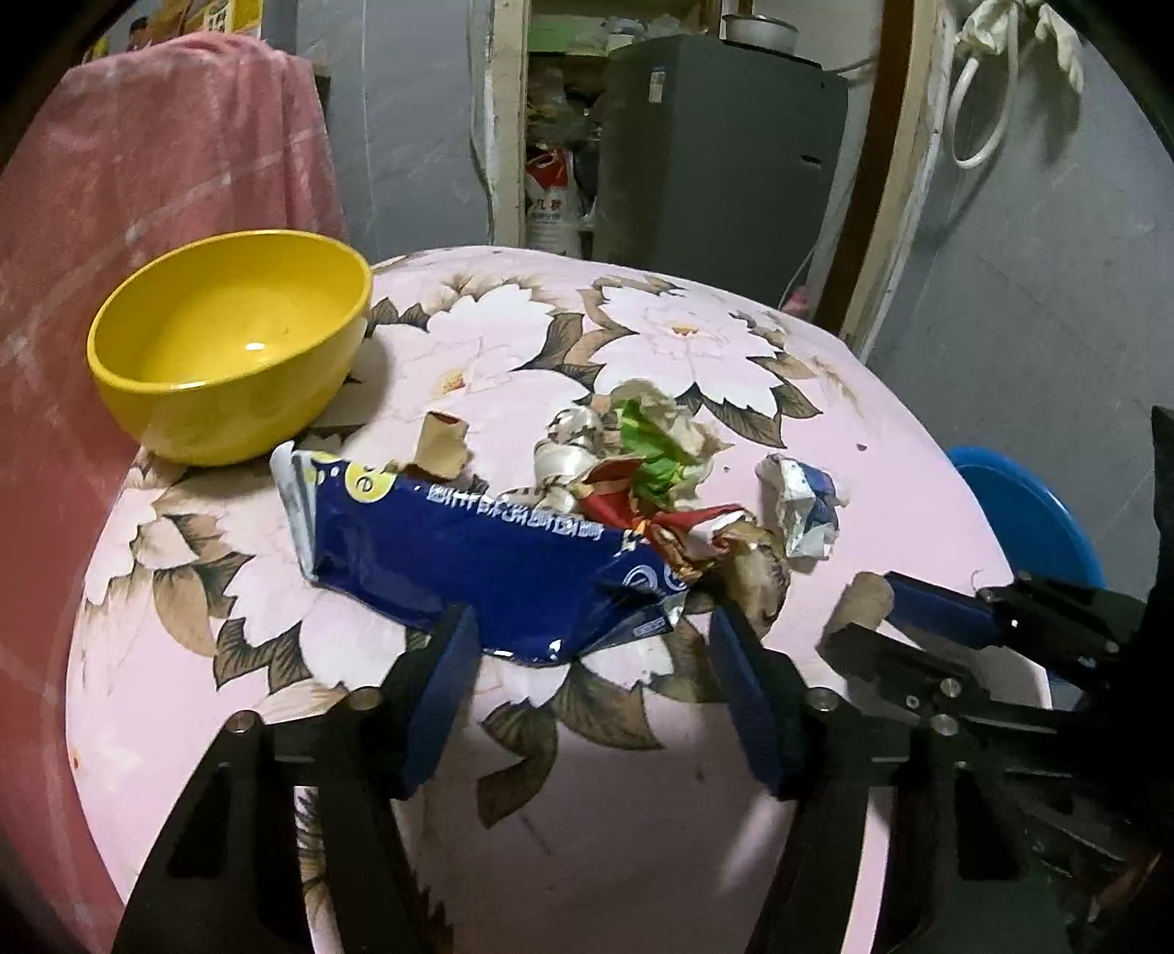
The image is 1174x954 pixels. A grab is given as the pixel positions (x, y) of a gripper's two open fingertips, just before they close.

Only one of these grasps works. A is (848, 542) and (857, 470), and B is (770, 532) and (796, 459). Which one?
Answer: B

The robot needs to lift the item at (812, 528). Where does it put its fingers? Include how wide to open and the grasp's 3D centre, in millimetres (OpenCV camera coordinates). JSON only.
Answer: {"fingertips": [[734, 466], [862, 529]], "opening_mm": 62, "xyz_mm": [85, 2, 167]}

